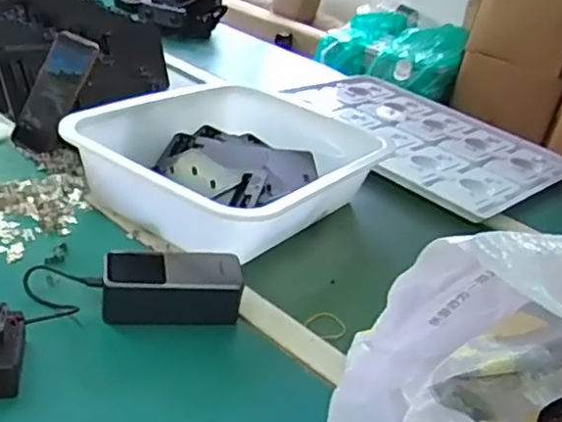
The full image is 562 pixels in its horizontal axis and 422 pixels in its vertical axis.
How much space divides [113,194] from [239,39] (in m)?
1.12

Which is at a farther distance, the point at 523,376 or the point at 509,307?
the point at 509,307

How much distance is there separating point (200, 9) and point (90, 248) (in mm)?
1062

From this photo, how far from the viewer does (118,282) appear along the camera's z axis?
57.8cm

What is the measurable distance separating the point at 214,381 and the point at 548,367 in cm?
28.8

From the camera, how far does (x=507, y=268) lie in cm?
37.6

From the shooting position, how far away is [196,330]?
2.023 feet

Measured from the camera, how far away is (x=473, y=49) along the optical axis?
252.1cm

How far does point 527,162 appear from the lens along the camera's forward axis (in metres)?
1.15

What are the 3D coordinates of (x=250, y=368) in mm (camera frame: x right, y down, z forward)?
(-28, 144, 584)

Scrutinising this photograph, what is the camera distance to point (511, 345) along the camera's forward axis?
38.5 cm

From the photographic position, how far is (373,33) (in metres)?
2.74

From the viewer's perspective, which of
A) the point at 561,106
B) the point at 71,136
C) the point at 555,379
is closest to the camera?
the point at 555,379

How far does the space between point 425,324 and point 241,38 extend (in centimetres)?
145.3

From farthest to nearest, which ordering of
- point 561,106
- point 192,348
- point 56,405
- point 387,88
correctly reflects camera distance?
point 561,106 > point 387,88 > point 192,348 > point 56,405

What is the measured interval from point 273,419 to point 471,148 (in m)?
0.77

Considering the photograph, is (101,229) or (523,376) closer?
(523,376)

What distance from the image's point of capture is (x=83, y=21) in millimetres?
1132

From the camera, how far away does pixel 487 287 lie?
0.44m

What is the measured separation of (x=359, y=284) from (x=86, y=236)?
30.8cm

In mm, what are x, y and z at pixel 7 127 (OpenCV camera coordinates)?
(-383, -116, 898)

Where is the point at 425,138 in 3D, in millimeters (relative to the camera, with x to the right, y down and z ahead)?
(258, -129, 1170)

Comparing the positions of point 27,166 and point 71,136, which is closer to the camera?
point 71,136
